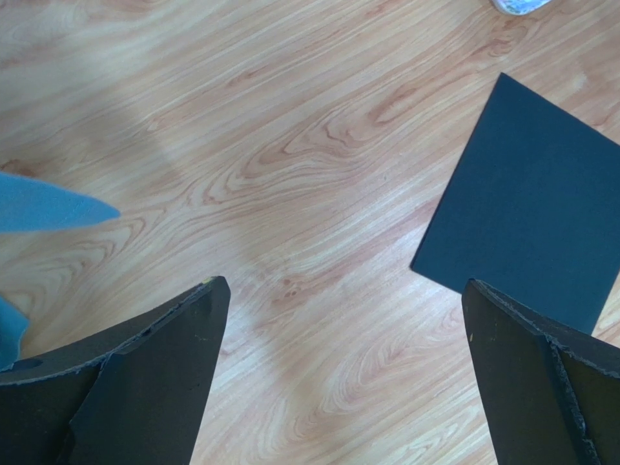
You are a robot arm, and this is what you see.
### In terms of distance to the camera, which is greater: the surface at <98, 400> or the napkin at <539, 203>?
napkin at <539, 203>

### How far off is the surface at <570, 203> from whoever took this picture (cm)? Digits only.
38.1

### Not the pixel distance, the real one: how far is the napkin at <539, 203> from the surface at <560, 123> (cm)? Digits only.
7.9

